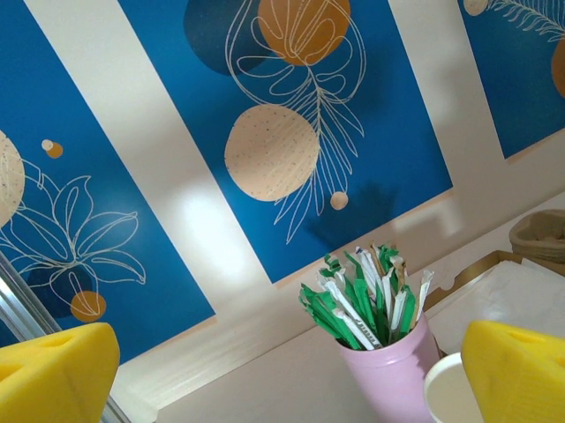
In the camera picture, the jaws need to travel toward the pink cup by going down.
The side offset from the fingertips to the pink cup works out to 11.1 centimetres right.
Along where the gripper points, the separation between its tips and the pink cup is 18.8 centimetres.
